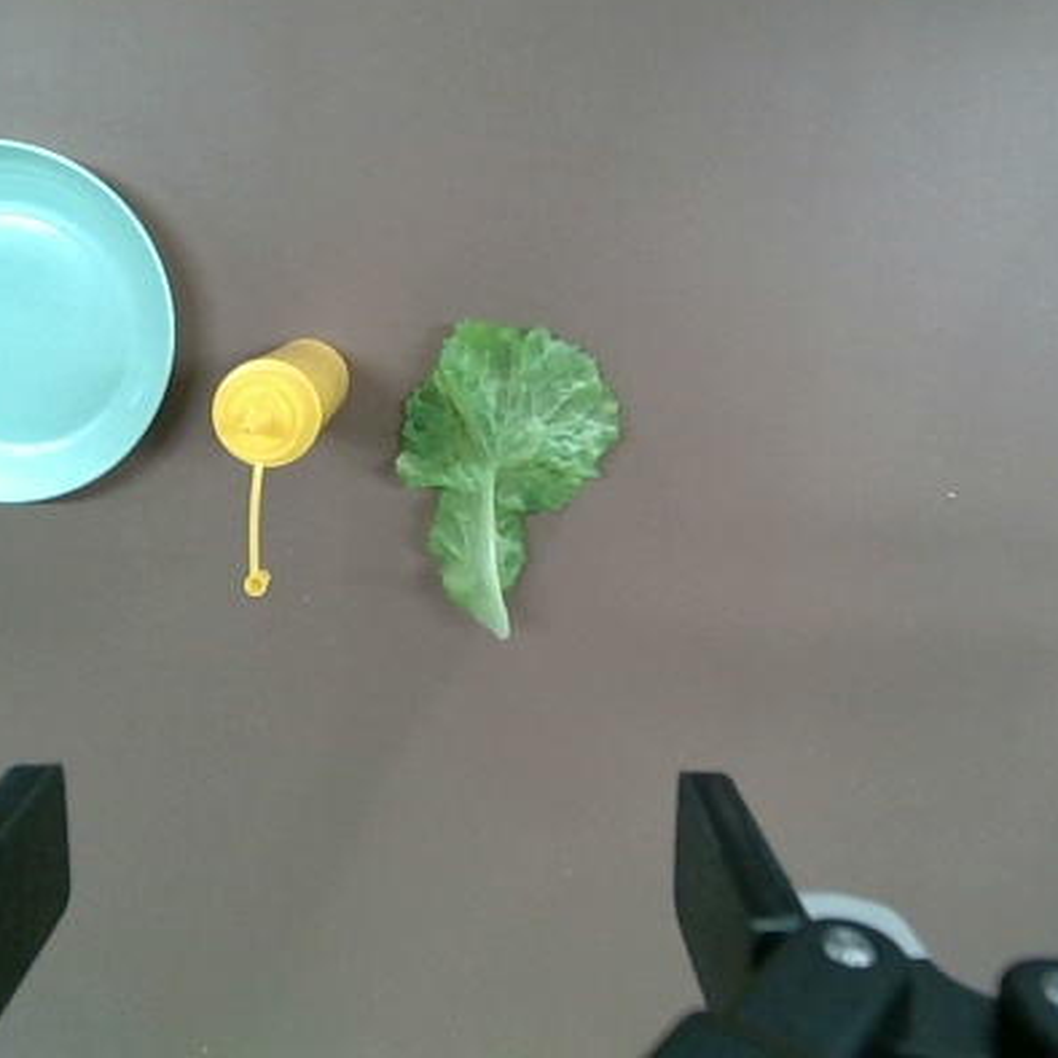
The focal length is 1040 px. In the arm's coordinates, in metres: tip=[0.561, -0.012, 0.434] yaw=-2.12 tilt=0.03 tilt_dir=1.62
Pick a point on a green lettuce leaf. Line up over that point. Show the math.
Green lettuce leaf: at (508, 441)
Spot straight below the gripper: (439, 424)
Error right in the picture ≈ 0.039 m
Error up in the picture ≈ -0.009 m
Picture right, in the arm's axes = (cos(yaw), sin(yaw)) = (cos(-2.12), sin(-2.12)) = (-0.522, -0.853)
Picture up, in the arm's axes = (-sin(yaw), cos(yaw)) = (0.853, -0.522)
Move = error right × picture right + error up × picture up = 0.039 × (-0.522, -0.853) + (-0.009) × (0.853, -0.522) = (-0.028, -0.029) m
Goal = tip + move = (0.561, -0.012) + (-0.028, -0.029) = (0.533, -0.041) m
Distance to move = √((-0.028)² + (-0.029)²) = 0.040 m
Already lined up (within 0.02 m)? 0.040 ≥ 0.02, so no
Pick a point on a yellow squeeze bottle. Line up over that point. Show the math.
Yellow squeeze bottle: at (280, 406)
Spot straight below the gripper: (439, 424)
Error right in the picture ≈ -0.064 m
Error up in the picture ≈ 0.028 m
Picture right, in the arm's axes = (cos(yaw), sin(yaw)) = (cos(-2.12), sin(-2.12)) = (-0.522, -0.853)
Picture up, in the arm's axes = (-sin(yaw), cos(yaw)) = (0.853, -0.522)
Move = error right × picture right + error up × picture up = -0.064 × (-0.522, -0.853) + 0.028 × (0.853, -0.522) = (0.057, 0.040) m
Goal = tip + move = (0.561, -0.012) + (0.057, 0.040) = (0.618, 0.028) m
Distance to move = √(0.057² + 0.040²) = 0.070 m
Already lined up (within 0.02 m)? 0.070 ≥ 0.02, so no
